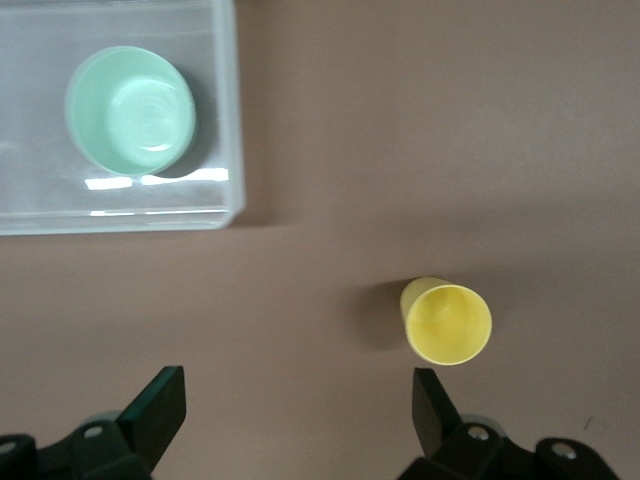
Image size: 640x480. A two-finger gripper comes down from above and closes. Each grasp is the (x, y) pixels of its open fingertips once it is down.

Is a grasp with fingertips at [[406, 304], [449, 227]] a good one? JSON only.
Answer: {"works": false, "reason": "finger_hits_object"}

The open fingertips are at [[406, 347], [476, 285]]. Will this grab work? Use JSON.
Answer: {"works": true}

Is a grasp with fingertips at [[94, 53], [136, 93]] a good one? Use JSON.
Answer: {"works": true}

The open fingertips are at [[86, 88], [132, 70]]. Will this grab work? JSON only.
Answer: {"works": false, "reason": "finger_hits_object"}

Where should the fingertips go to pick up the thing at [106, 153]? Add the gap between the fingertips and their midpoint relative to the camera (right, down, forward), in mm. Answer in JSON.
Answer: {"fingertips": [[150, 83], [162, 49]], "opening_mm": 35, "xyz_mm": [-167, -178, 386]}

